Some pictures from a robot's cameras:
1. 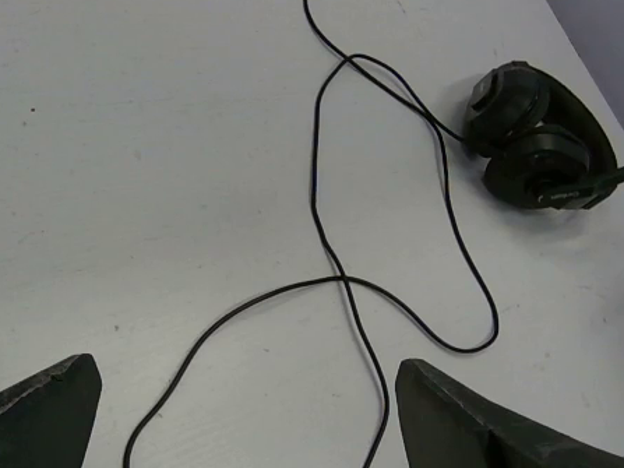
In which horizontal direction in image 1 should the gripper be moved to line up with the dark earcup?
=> right
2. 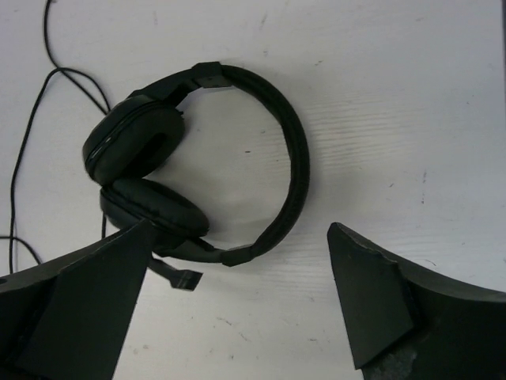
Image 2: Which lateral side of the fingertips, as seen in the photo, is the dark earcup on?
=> left
